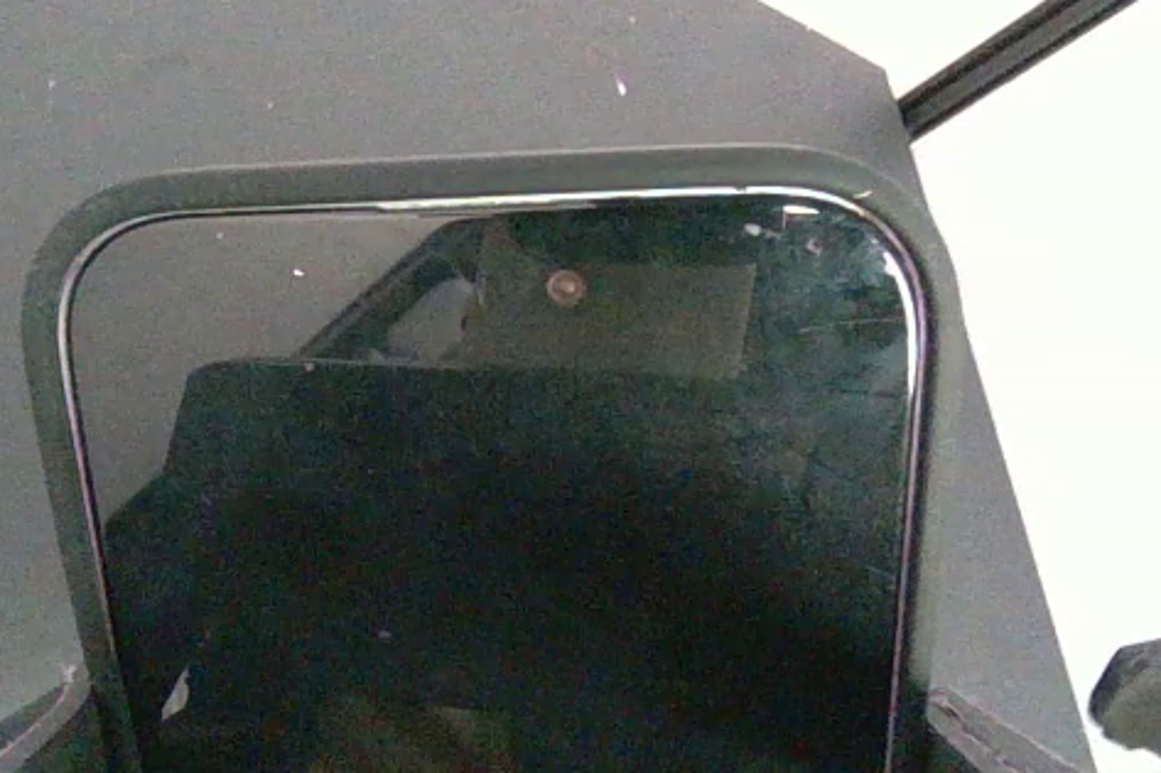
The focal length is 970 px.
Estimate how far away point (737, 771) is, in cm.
8.5
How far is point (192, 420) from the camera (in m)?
0.081
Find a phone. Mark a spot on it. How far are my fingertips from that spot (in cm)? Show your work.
Where the fingertips would meet: at (504, 740), depth ≈ 9.6 cm
Phone: at (504, 499), depth ≈ 8.1 cm
Ahead = object depth - fingertip depth = 8.1 - 9.6 = -1.5 cm
Right of the fingertips ≈ 0.0 cm
Down from the fingertips ≈ -2.5 cm
Total distance = sqrt(ahead^2 + right^2 + down^2) = sqrt((-1.5)^2 + 0.0^2 + (-2.5)^2) = 2.9 cm
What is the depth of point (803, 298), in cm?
7.3
